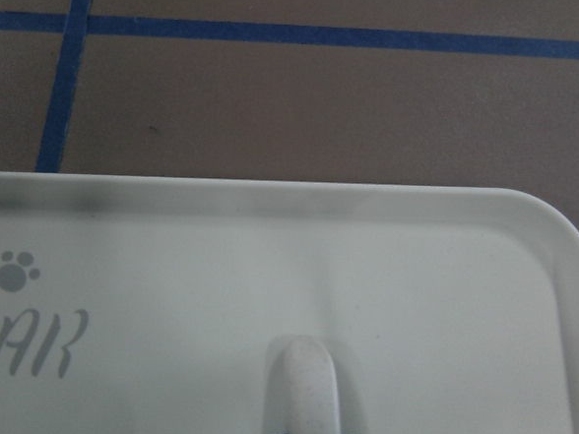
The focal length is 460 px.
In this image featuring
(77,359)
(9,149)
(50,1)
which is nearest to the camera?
(77,359)

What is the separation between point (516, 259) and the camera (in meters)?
0.180

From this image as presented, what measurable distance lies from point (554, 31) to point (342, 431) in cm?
20.0

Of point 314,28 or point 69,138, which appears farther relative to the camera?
point 314,28

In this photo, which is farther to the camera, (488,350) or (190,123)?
(190,123)

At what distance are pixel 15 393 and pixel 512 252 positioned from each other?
0.190 metres

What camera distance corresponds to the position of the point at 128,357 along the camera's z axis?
0.163m

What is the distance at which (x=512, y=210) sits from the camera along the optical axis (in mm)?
177

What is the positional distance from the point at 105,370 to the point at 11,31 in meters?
0.155

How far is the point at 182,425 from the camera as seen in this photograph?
157 mm

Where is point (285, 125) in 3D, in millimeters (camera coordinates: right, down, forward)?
(-2, -39, 195)

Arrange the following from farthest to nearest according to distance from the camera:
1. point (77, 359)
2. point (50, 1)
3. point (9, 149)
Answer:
1. point (50, 1)
2. point (9, 149)
3. point (77, 359)

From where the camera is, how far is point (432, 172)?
0.191m

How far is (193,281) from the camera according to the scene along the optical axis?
0.563ft

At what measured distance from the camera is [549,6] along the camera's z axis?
0.219 m

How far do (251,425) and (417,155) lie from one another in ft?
0.405

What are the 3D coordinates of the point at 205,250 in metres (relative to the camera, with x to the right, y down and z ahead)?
(-0.032, 0.013, 0.175)

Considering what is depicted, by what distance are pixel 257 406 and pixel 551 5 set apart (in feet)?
0.735

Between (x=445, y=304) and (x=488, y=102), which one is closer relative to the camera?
(x=445, y=304)

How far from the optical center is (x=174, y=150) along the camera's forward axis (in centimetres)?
18.9

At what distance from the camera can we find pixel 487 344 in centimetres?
17.0

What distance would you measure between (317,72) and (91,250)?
12.0 cm

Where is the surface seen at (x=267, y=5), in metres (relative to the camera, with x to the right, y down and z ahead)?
(-0.010, -0.098, 0.212)
